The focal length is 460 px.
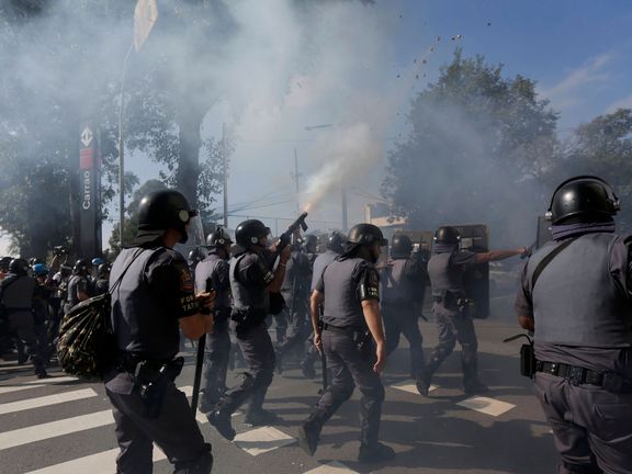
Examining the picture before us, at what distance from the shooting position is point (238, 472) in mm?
3284

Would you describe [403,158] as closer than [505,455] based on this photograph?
No

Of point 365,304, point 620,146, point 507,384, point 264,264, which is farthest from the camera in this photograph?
point 620,146

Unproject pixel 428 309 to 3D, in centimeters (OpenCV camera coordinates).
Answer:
(271, 176, 1105)

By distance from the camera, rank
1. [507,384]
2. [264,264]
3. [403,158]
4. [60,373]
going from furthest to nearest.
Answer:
[403,158] > [60,373] > [507,384] > [264,264]

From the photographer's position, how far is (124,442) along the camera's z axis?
2.29 metres

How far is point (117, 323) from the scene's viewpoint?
2.25m

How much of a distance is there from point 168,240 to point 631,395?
2188 millimetres

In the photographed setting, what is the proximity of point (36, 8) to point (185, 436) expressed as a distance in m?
9.53

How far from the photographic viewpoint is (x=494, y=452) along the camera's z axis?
340 cm

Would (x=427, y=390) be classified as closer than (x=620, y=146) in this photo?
Yes

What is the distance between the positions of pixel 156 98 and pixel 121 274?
11.4 meters

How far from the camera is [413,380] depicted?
5454mm

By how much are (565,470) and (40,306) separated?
23.6 ft

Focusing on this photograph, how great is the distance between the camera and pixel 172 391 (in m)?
2.20

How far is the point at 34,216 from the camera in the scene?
17826 millimetres

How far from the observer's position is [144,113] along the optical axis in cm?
1342

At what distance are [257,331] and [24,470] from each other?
1.97 metres

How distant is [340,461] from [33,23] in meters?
9.52

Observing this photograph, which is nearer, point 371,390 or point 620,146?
point 371,390

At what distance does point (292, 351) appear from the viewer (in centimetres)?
685

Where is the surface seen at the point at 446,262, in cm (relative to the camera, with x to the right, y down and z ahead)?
(144, 29, 507)

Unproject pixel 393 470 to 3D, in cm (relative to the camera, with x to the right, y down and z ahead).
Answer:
(54, 163, 321)
